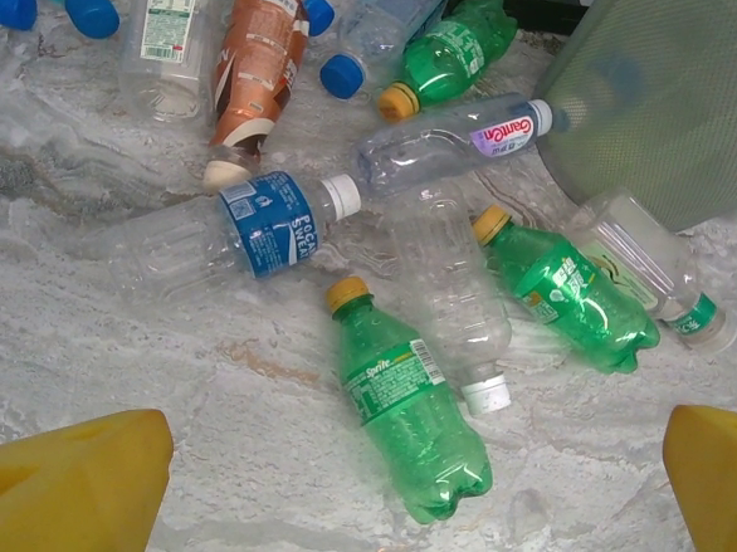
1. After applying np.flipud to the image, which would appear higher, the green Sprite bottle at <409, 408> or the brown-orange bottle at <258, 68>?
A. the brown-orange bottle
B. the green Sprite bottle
B
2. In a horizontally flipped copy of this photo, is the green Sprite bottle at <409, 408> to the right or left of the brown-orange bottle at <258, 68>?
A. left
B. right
A
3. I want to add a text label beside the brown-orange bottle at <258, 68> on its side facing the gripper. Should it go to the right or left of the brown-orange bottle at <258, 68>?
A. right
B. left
A
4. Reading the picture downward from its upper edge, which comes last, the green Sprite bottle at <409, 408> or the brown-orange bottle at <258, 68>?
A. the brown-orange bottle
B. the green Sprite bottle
B
